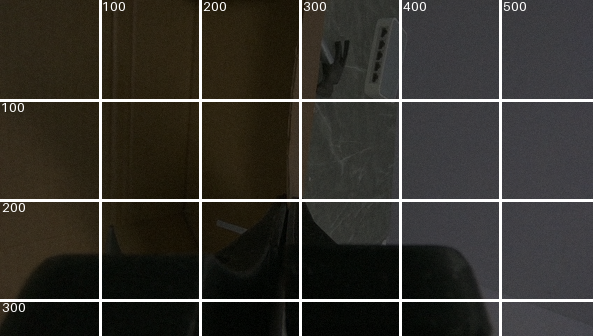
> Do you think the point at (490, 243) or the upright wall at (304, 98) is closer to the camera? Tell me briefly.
Going with the upright wall at (304, 98).
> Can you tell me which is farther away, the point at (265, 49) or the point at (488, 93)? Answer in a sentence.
I'd go with the point at (488, 93).
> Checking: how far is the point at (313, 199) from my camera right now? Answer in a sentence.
It's about 0.362 m away.
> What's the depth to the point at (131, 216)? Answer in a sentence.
Its depth is about 0.179 m.
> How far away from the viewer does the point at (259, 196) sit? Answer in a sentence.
It's 0.173 m away.
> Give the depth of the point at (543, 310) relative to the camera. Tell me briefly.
Estimated at 0.522 m.
